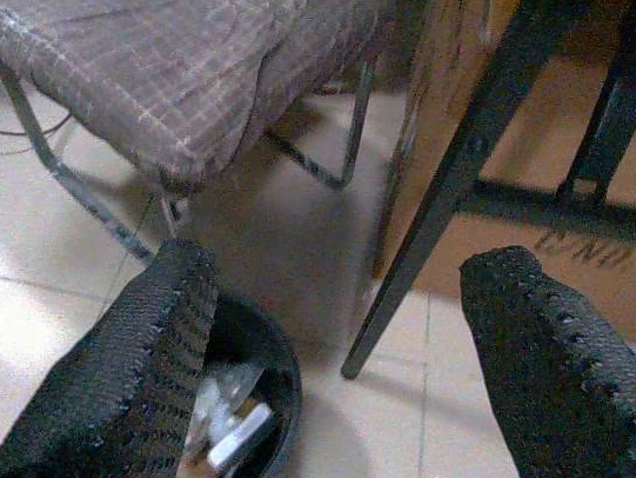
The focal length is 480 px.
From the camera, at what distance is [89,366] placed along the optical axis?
61mm

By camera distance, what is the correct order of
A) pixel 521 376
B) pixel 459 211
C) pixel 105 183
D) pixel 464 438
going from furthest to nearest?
pixel 105 183, pixel 464 438, pixel 459 211, pixel 521 376

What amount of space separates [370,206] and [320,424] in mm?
392

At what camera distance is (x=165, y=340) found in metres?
0.068

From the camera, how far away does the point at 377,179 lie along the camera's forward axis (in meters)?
0.913

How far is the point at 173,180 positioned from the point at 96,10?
22.2 cm

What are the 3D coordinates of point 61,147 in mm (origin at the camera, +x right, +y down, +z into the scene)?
(-484, -172, 877)

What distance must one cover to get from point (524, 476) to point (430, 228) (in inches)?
12.97

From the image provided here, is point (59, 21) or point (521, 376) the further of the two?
point (59, 21)

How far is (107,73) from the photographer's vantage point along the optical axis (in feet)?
1.415

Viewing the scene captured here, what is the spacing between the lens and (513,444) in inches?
3.20

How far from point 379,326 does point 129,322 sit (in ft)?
1.713

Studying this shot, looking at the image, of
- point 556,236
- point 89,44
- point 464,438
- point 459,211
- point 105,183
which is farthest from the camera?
point 105,183

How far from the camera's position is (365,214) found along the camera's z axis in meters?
0.876

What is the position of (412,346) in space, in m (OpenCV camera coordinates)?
(0.147, 0.169, 0.758)

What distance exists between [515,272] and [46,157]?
0.914 m

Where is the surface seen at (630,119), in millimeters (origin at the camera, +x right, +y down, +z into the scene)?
(207, -79, 315)

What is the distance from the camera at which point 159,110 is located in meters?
0.412

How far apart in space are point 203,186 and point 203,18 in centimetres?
17.7

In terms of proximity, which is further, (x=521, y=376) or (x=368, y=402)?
(x=368, y=402)

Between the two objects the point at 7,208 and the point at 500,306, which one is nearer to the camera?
the point at 500,306

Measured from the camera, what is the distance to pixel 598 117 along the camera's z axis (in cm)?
32.0

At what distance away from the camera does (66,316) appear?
0.732 m
